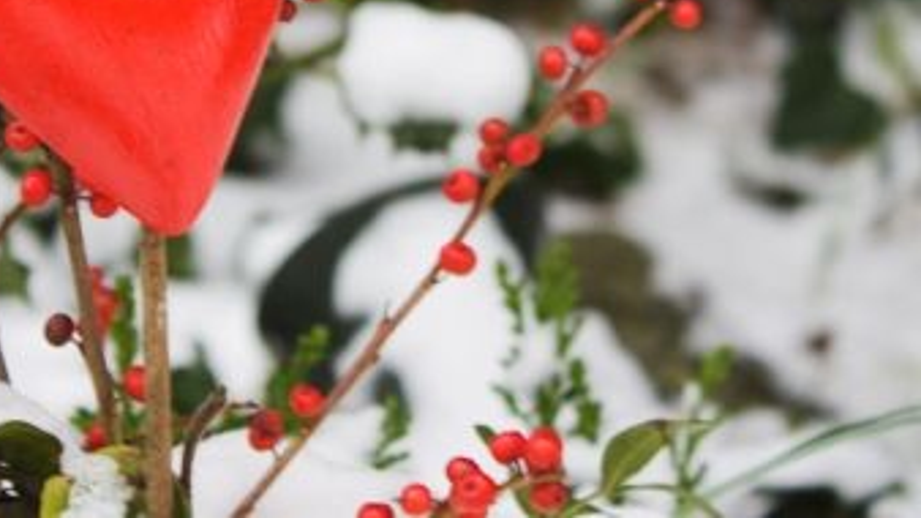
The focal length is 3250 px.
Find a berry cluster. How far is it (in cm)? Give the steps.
Position in the image: (486, 489)
Opposite edges: (361, 516), (559, 462)
Size in pixels = √((559 - 361)² + (516 - 462)²) = 205 px
Real size ≈ 4.0 cm
Depth = focal length × real size / size in pixels = 3250 × 4.0 / 205 = 63.4 cm
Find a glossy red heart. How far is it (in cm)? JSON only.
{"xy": [123, 4], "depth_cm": 62.3}
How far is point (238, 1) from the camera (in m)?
0.633
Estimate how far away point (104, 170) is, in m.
0.631
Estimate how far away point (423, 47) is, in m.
0.928
